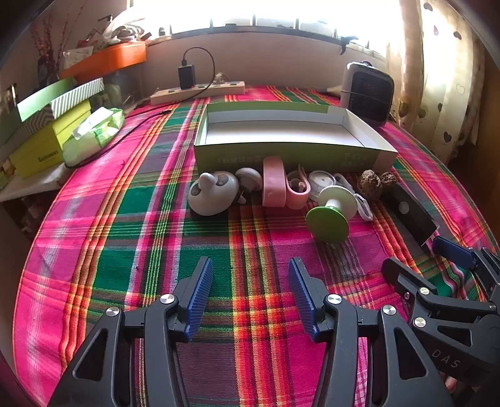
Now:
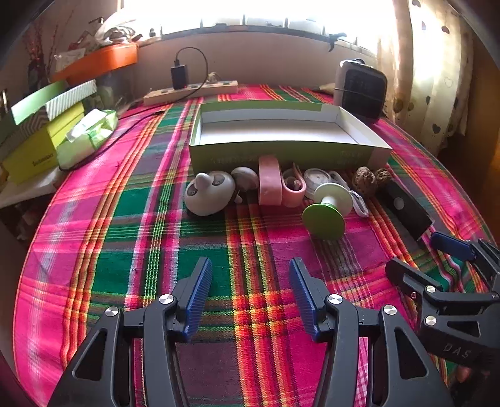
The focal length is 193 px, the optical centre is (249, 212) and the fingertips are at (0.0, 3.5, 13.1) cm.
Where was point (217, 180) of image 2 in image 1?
[221, 181]
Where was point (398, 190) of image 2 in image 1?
[403, 194]
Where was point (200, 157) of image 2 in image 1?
[205, 157]
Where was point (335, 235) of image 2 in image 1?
[339, 238]
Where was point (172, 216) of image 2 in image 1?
[175, 215]
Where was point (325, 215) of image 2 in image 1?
[328, 218]
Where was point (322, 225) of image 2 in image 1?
[325, 228]
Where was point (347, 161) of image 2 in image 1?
[352, 163]
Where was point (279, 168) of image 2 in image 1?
[283, 170]
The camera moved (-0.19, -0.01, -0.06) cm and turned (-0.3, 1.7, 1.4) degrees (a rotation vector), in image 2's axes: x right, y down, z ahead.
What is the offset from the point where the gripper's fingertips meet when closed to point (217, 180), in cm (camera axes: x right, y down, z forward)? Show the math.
In image 1: (221, 181)
Lens distortion: small
With the camera's turn undone = (221, 181) rotated by (0.3, -1.7, -1.4) degrees = (214, 181)
Shift in x = 214 - 217 = -3 px, too small to triangulate
Estimated depth ≈ 15.2 cm
Right of the camera = (x - centre x) · depth / focal length = (217 - 249) · 15.2 / 193 = -2.5 cm
Down from the camera = (y - centre y) · depth / focal length = (180 - 212) · 15.2 / 193 = -2.5 cm
Offset = (right, down, depth) - fingertips = (-2.5, -2.5, 15.2) - (0.0, 3.5, 13.1) = (-2.5, -6.0, 2.1) cm
Would the fingertips close on that exact spot? no
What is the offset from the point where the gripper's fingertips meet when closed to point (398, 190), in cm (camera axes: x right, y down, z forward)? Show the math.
In image 1: (403, 194)
Lens distortion: too large to triangulate
Estimated depth ≈ 15.1 cm
Right of the camera ≈ 14.9 cm
Down from the camera ≈ -2.2 cm
Offset = (right, down, depth) - fingertips = (14.9, -2.2, 15.1) - (0.0, 3.5, 13.1) = (14.9, -5.7, 2.0) cm
Would the fingertips close on that exact spot? no
